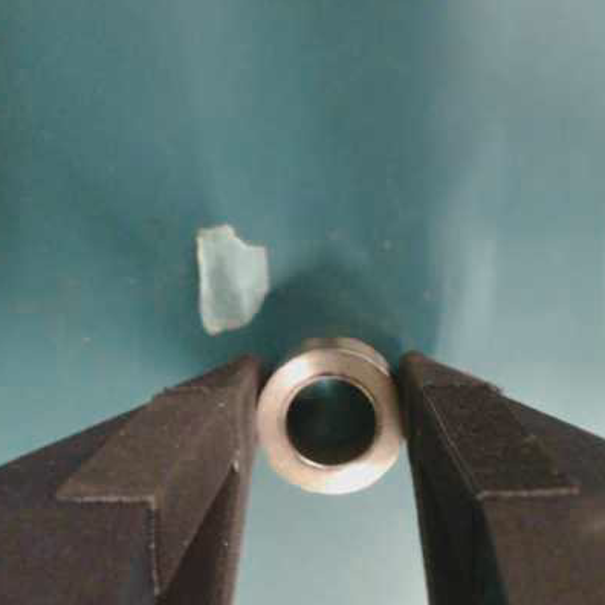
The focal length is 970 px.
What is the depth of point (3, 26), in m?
0.171
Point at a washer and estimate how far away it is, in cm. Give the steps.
Pixel: (330, 414)
Edge pixels: (318, 340), (338, 494)
Span in the image = sqrt((338 - 318)^2 + (494 - 340)^2) = 155 px
True span ≈ 2.8 cm
Depth = focal length * true span / span in the image = 970 * 2.8 / 155 = 17.5 cm
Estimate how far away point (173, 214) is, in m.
0.179
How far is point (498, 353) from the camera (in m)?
0.188
